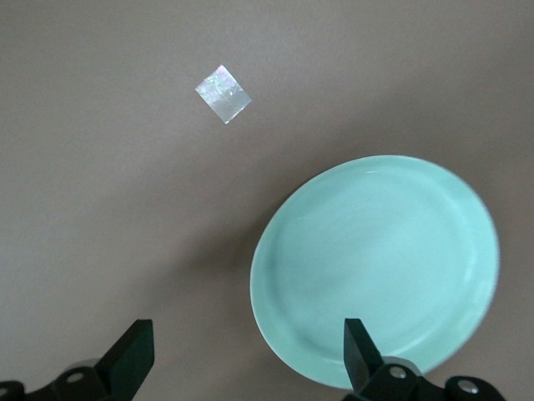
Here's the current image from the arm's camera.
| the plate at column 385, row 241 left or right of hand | right |
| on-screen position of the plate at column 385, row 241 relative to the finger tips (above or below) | above |
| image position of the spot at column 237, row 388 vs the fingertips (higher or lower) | lower |
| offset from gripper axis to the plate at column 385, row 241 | 3.8 in to the right; 1.0 in up |
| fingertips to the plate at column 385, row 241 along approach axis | 3.3 in |
